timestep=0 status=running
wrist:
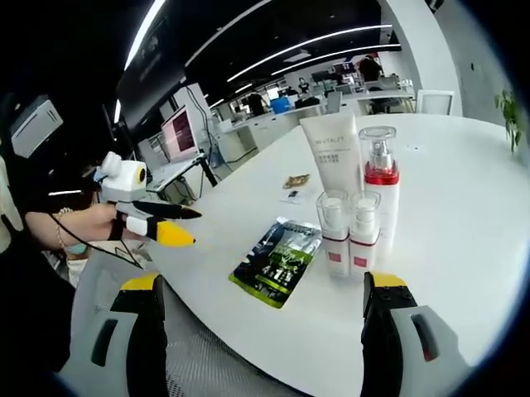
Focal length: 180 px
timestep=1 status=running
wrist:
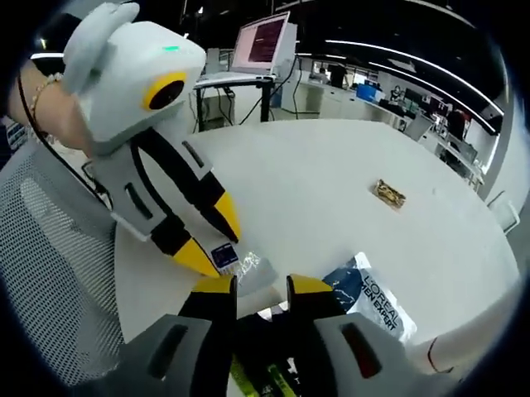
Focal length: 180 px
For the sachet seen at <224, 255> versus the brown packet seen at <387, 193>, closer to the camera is the sachet.
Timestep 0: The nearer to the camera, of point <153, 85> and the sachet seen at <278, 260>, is the sachet seen at <278, 260>.
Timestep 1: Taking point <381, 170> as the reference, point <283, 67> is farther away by 265.9 centimeters.
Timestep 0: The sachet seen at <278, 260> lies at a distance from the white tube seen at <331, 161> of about 17.1 centimeters.
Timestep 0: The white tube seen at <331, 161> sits 17.5 centimeters from the camera.
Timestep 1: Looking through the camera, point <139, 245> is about 15.3 centimeters away.
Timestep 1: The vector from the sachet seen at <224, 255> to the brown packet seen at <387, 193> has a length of 27.6 centimeters.
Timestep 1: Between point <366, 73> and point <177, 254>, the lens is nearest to point <177, 254>.
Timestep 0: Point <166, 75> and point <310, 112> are 272.5 centimeters apart.
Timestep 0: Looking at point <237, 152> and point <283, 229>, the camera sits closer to point <283, 229>.
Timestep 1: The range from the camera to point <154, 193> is 10.2 centimeters.
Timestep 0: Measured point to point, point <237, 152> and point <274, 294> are 378.4 centimeters apart.
